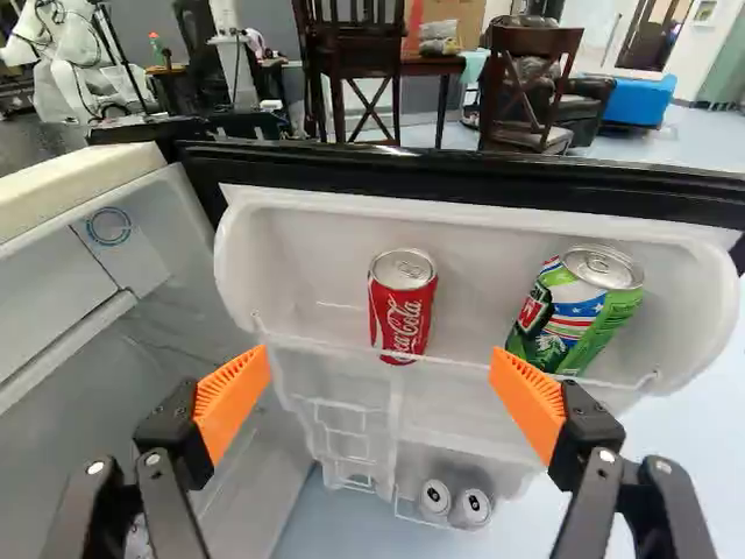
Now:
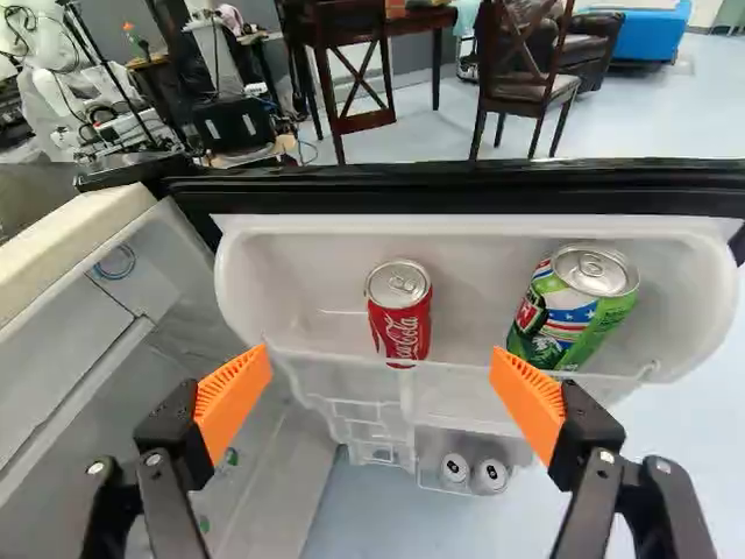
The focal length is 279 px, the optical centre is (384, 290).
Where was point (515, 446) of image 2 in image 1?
[499, 475]
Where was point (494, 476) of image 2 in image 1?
[476, 508]
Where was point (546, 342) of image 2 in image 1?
[549, 341]
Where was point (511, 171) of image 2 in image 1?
[525, 163]
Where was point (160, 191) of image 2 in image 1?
[171, 154]
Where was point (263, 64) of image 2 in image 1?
[280, 87]
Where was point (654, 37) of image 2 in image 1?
[642, 104]
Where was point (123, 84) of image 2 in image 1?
[141, 85]
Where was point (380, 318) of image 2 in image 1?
[382, 301]
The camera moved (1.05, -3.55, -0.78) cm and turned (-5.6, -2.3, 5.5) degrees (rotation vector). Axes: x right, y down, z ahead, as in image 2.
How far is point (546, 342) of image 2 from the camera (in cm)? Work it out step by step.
Same point in image 1: (549, 341)
Lens distortion: small
Without the rotation = (549, 341) rotated by (5.6, 2.3, -5.5) degrees = (566, 297)
Shift in y = 297 - 342 = -45 px
Pixels from centre = 297 - 290 = 7 px
Depth = (focal length · move down - pixels from centre · move ahead) / shift = (279 · (-3.55) - 7 · (-0.78)) / (-45) = (-990.45 - (-5.46)) / (-45) = -984.99 / (-45) = 21.9 cm
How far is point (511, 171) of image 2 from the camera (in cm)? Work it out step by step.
Same point in image 1: (525, 163)
Lens distortion: small
Without the rotation = (525, 163) rotated by (5.6, 2.3, -5.5) degrees = (532, 110)
Shift in y = 110 - 171 = -61 px
Pixels from centre = 110 - 290 = -180 px
Depth = (focal length · move down - pixels from centre · move ahead) / shift = (279 · (-3.55) - (-180) · (-0.78)) / (-61) = (-990.45 - 140.4) / (-61) = -1130.85 / (-61) = 18.5 cm
